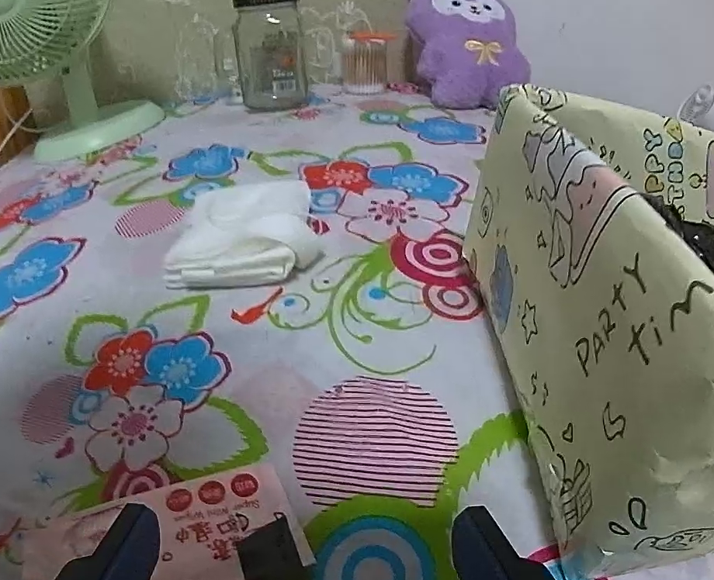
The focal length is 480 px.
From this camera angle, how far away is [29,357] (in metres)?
0.195

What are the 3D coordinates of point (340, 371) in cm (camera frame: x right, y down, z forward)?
(-0.7, 3.2, 18.6)

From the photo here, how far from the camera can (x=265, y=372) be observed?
18.6cm

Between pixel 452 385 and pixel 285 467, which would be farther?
pixel 452 385

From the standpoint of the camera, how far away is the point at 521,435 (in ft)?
0.529

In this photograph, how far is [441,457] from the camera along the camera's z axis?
0.153 m

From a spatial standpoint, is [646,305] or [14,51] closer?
[646,305]

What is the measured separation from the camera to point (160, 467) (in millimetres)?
149

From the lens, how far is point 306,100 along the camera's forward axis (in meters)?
0.519

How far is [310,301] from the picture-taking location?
0.224m

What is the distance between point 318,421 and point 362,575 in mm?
60

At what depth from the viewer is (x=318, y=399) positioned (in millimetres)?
175

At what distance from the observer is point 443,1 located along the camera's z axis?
0.498 meters

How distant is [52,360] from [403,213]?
0.214 meters

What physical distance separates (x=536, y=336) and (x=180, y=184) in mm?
296

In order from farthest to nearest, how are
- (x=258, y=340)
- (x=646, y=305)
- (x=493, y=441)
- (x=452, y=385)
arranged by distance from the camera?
(x=258, y=340)
(x=452, y=385)
(x=493, y=441)
(x=646, y=305)

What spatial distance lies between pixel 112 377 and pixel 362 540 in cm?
12.7

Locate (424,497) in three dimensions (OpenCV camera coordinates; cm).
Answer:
(2.3, 6.5, 14.1)

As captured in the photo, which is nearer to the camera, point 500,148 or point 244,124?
point 500,148

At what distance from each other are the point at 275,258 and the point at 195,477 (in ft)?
0.359

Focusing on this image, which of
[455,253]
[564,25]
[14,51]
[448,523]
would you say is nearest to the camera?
[448,523]

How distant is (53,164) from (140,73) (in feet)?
0.703

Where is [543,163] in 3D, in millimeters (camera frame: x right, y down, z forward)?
(56, -40, 134)
